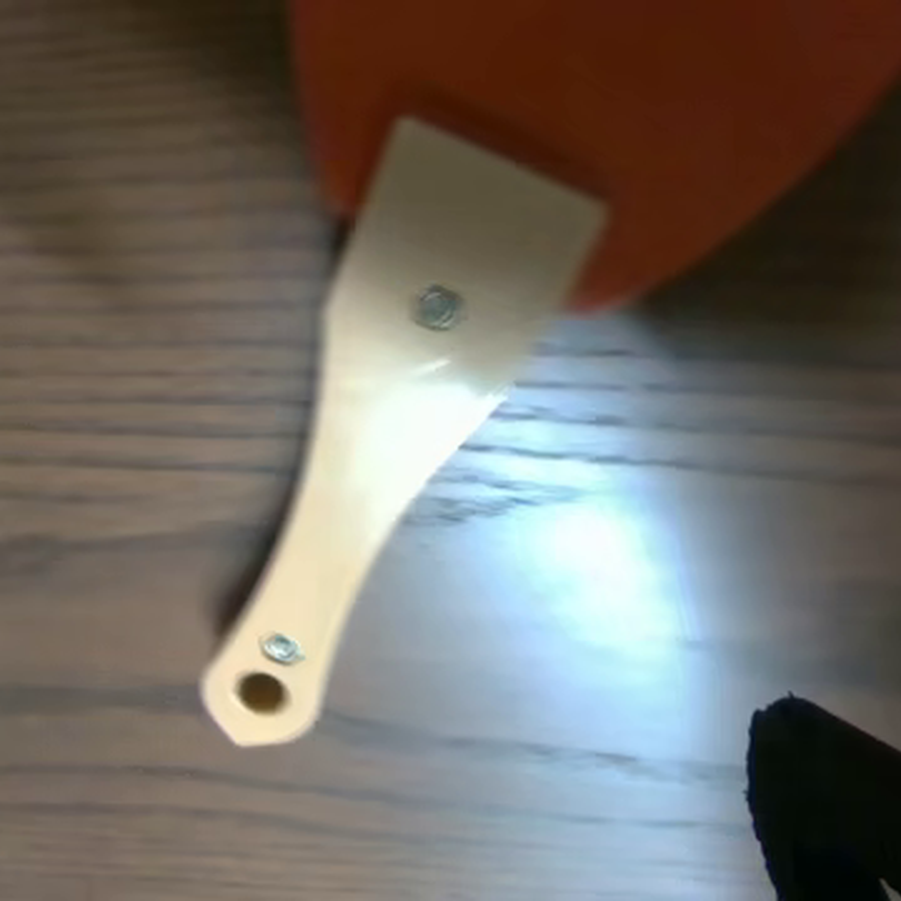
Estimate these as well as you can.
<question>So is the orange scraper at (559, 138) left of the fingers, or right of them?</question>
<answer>Right.</answer>
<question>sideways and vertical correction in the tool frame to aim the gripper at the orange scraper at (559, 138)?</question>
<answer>0.030 m to the right and 0.061 m up.</answer>
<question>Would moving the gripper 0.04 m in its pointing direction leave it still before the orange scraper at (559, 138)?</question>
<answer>Yes.</answer>
